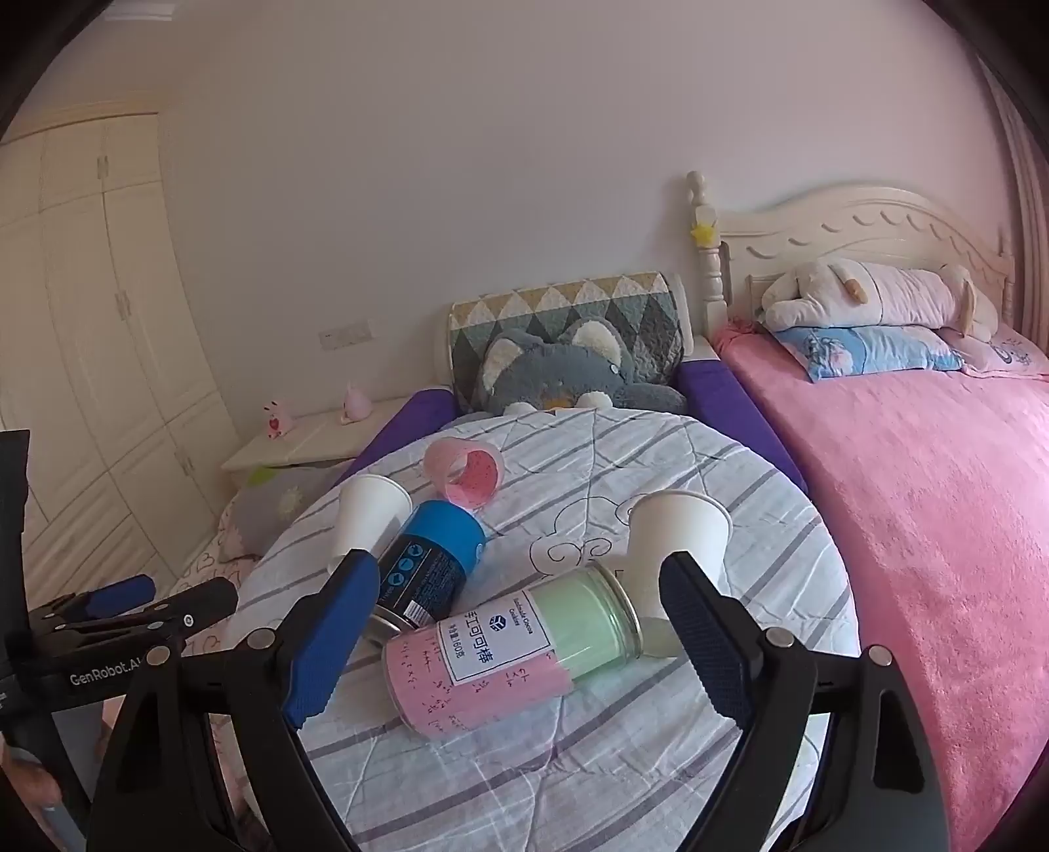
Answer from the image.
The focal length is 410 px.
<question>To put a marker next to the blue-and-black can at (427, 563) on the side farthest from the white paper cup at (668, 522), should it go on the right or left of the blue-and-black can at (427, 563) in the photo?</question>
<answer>left</answer>
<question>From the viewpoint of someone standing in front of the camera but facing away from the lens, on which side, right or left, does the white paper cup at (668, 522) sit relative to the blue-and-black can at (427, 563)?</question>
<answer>right</answer>
